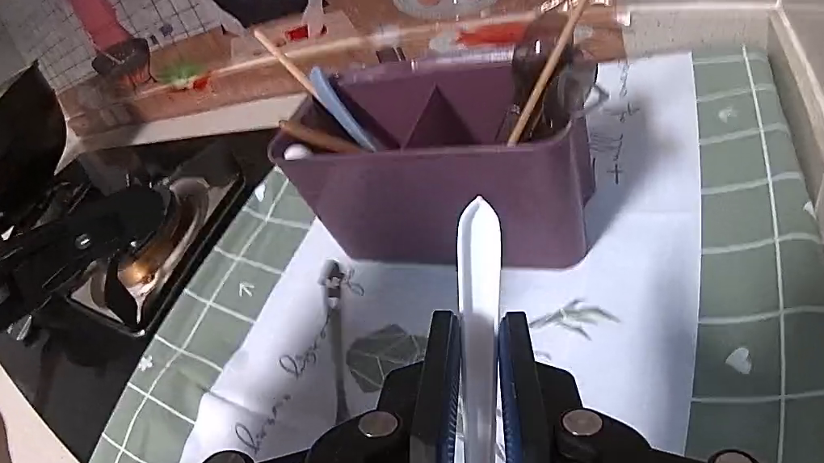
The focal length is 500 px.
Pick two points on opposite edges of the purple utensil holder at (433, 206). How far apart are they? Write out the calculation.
True size ≈ 13.1 cm
Edge pixels: (427, 263), (435, 63)
Apparent size = sqrt((435 - 427)^2 + (263 - 63)^2) = 200 px
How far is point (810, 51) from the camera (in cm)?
29.1
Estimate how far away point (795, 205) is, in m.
0.262
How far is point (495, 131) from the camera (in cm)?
32.2
